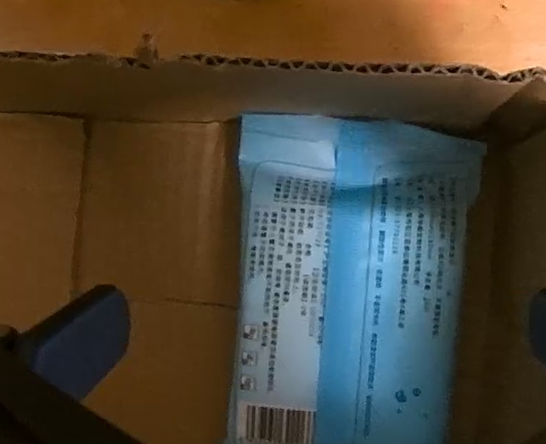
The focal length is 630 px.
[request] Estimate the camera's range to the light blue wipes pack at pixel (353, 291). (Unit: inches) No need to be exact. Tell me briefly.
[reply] About 7 inches from the camera.
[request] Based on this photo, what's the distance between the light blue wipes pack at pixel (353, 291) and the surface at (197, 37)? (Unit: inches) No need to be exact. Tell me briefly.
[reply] Around 4 inches, point to point.
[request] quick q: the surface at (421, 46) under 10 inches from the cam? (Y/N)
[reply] Y
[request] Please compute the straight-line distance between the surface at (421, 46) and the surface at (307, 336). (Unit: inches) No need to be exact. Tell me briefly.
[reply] 4 inches or so.
